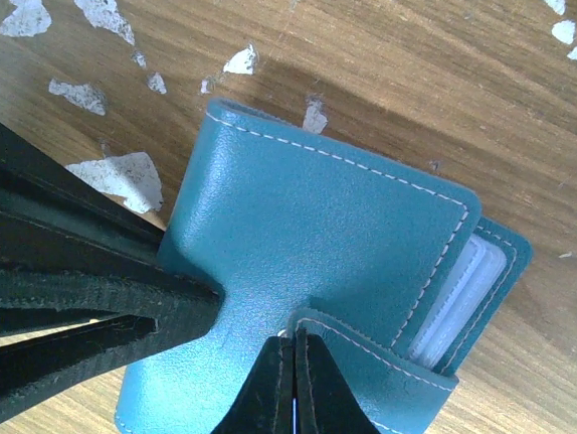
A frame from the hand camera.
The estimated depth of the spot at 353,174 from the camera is 0.085 m.
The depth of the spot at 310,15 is 0.096 m.
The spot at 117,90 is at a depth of 0.112 m.
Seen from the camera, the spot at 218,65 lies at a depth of 0.104 m.
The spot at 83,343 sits 0.095 m from the camera.
